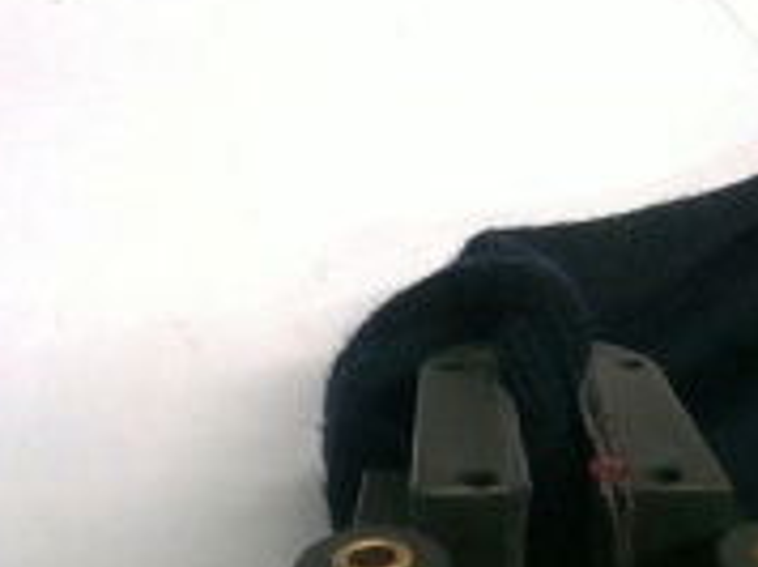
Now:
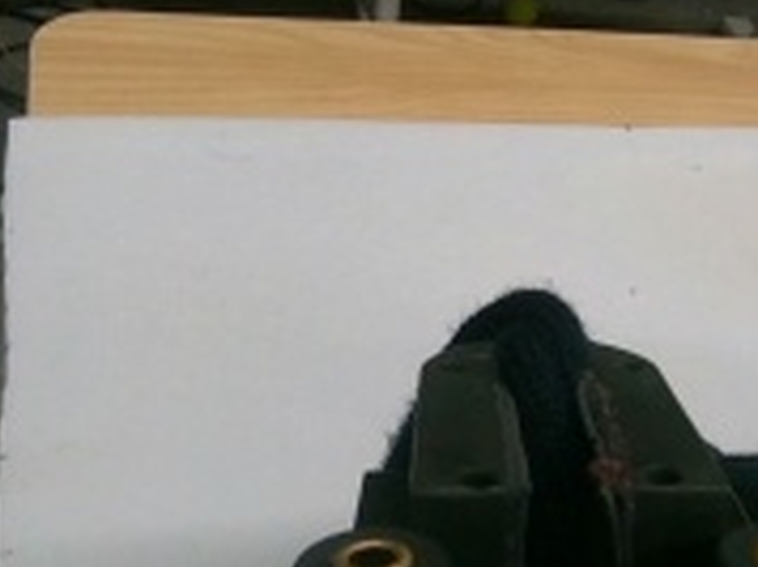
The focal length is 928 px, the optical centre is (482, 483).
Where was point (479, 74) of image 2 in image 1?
out of view
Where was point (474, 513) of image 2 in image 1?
on the gripper
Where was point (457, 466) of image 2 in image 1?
on the gripper
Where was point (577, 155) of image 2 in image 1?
out of view
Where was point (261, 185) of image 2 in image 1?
out of view
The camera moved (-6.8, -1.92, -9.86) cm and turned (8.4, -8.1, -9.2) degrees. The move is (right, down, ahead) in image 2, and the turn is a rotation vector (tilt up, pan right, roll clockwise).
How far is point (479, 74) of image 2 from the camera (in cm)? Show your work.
Match in image 1: out of view, so can't triangulate
Depth by eye ≈ 36.9 cm
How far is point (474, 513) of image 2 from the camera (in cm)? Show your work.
Match in image 1: it moves with the camera, so can't triangulate
Depth by eye ≈ 8.4 cm
